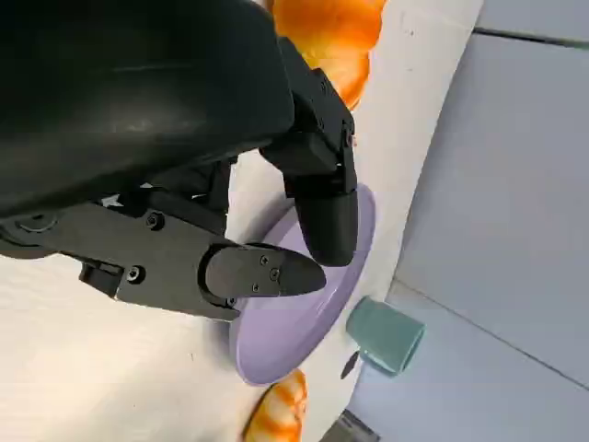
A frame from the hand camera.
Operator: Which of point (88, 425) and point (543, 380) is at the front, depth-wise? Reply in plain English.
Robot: Comparing how far point (88, 425) and point (543, 380) are from the camera, the nearer is point (88, 425).
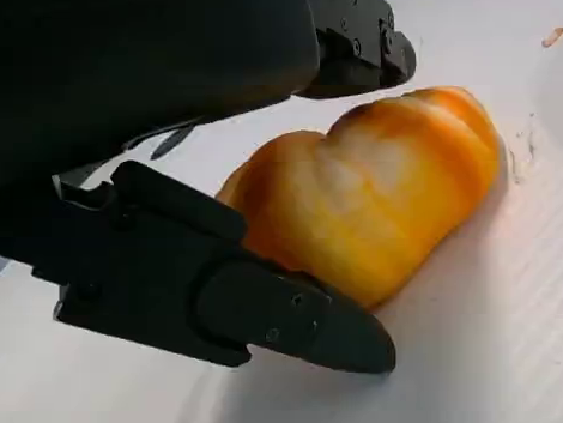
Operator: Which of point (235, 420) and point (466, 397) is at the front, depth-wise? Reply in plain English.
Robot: Comparing how far point (235, 420) and point (466, 397) are from the camera, the nearer is point (466, 397).
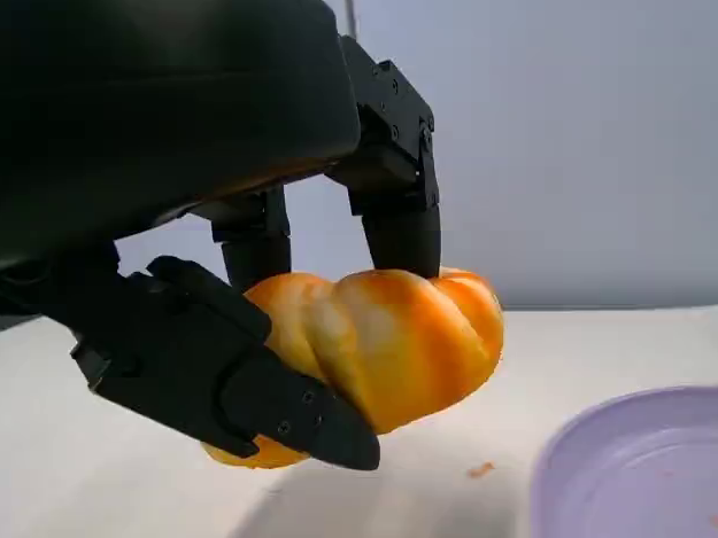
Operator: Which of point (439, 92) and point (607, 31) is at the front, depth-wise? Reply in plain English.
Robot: Comparing how far point (439, 92) and point (607, 31) are from the camera, the nearer is point (607, 31).
